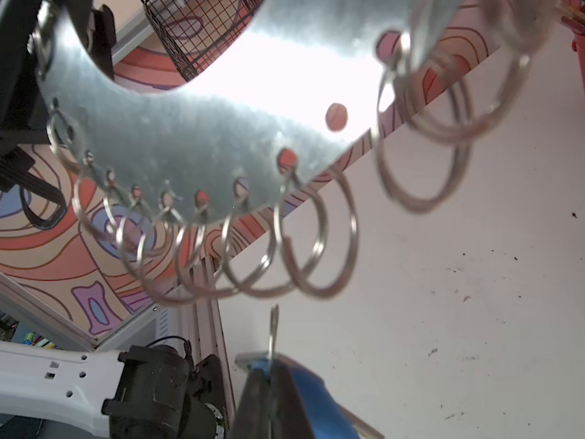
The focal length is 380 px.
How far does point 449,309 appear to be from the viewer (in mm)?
427

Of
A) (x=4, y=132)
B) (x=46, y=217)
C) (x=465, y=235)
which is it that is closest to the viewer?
(x=4, y=132)

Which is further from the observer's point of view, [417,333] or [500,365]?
[417,333]

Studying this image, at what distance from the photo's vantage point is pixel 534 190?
45.6 centimetres

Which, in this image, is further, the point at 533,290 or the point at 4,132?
the point at 533,290

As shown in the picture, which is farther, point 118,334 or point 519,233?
point 118,334

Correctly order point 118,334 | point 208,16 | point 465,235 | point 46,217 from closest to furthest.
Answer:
point 465,235 → point 208,16 → point 46,217 → point 118,334

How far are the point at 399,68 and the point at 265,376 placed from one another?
0.231 feet

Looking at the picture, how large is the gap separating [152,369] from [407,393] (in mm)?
258

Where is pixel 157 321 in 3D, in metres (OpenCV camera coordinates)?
(-0.245, 0.168, 0.682)

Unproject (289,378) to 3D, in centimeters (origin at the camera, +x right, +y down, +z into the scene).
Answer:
(-0.1, 3.4, 9.2)

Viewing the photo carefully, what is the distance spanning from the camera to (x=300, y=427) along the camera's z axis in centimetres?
7.7

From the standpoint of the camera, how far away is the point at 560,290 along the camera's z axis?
38.2cm

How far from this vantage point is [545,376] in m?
0.351

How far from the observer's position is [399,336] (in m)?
0.439

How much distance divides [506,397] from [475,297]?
0.092 meters

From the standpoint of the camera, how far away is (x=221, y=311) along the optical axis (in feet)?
2.011

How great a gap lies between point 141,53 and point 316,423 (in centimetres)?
54.4

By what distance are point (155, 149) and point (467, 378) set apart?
386 millimetres

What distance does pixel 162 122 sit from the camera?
3.06 inches

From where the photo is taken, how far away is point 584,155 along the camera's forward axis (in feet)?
1.469

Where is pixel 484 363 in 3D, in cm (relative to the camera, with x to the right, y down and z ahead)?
(17.5, 12.2, 38.1)

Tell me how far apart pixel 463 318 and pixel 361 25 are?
1.361ft
